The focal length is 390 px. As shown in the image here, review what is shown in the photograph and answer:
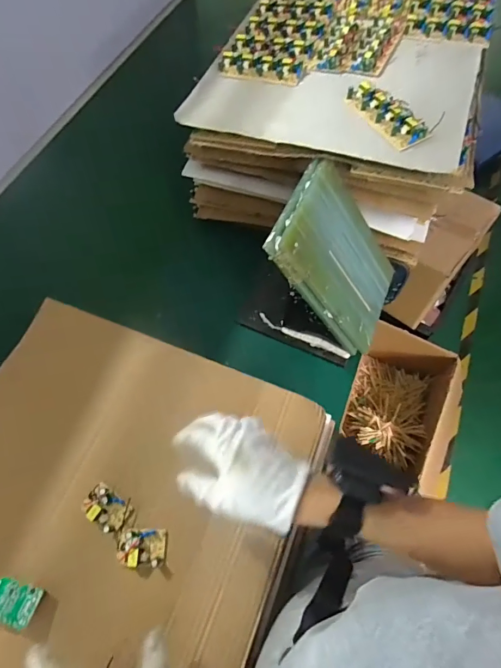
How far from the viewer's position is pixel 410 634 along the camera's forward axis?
0.715ft

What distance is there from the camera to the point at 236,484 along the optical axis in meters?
0.349

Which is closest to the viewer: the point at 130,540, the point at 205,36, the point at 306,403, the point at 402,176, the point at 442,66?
the point at 130,540

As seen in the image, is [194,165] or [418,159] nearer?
[418,159]

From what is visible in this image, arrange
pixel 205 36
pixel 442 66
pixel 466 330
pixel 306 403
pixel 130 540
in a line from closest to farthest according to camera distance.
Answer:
pixel 130 540 → pixel 306 403 → pixel 442 66 → pixel 205 36 → pixel 466 330

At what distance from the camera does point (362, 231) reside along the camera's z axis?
2.044ft

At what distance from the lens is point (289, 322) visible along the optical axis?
2.134 feet

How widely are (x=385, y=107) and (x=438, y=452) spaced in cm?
100.0

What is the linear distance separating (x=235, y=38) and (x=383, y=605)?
813mm

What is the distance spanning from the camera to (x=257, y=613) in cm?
40.3

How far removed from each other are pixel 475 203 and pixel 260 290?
0.796 metres

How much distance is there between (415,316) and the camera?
1195mm

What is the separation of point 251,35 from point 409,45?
267 millimetres

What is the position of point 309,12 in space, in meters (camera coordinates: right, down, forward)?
(0.104, -0.571, 0.691)

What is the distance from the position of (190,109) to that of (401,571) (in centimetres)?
68.4

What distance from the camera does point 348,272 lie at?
1.944ft

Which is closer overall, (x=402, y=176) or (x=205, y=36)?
(x=402, y=176)

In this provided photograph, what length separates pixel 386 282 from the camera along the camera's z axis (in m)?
0.676

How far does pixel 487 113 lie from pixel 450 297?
3.418ft

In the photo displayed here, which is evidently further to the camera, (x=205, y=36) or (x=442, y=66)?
(x=205, y=36)

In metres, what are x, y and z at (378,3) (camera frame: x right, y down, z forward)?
(0.225, -0.578, 0.682)

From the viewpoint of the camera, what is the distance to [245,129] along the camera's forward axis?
1.894 ft

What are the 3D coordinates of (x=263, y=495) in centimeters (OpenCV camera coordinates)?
(1.1, 14.1, 34.1)
